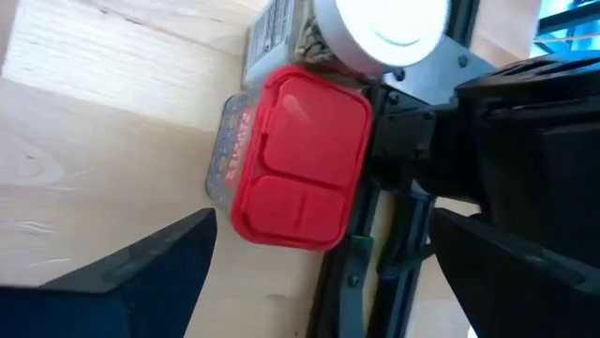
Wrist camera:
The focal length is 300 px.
Q1. what is distance of the white-lidded jar seen at (389, 23) to the camera
A1. about 9.3 centimeters

Q2. Can you tell how far the surface at (267, 27) is from the camera?
A2. about 13.7 centimeters

Q3. How far from the camera would you say the red-topped packet seen at (298, 174) is?
A3. about 11.6 centimeters

Q4. Estimate depth: the surface at (491, 61).
A4. about 23.8 centimeters

Q5. need distance the white-lidded jar seen at (389, 23) to the red-topped packet seen at (298, 174)
A5. about 5.9 centimeters

Q6. how much further back is the surface at (251, 282) compared to the surface at (520, 298)
A6. about 12.4 centimeters

Q7. Which one is closer to the lens, the surface at (555, 151) or the surface at (87, 313), in this image?
A7. the surface at (87, 313)

